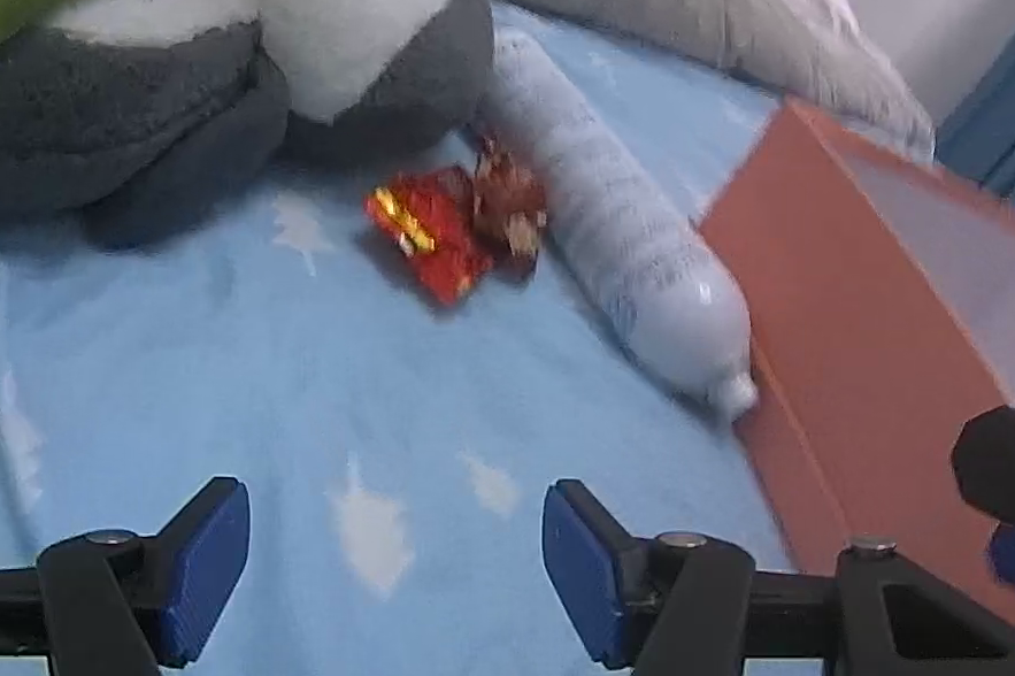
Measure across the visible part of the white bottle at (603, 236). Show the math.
Physical span ≈ 5.9 cm
Endpoints: (566, 266), (664, 190)
Apparent span = √((664 - 566)² + (266 - 190)²) = 124 px
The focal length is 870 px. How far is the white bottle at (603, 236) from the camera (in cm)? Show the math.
Distance = focal length · physical span / apparent span = 870 · 5.9 / 124 = 41.4 cm
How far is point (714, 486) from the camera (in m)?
0.35
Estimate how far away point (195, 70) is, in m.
0.29
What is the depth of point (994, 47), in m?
1.97
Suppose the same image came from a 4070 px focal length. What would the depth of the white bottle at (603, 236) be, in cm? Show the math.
Distance = focal length · physical span / apparent span = 4070 · 5.9 / 124 = 193.7 cm
